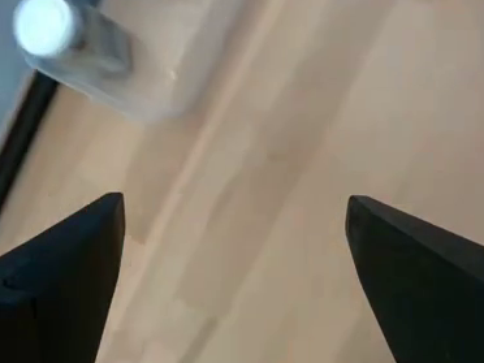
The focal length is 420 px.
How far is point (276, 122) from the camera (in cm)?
36.0
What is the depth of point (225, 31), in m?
0.370
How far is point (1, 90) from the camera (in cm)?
136.2
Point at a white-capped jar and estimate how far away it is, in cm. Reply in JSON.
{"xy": [72, 40], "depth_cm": 28.9}
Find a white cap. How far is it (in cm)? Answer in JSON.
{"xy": [46, 18], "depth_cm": 28.6}
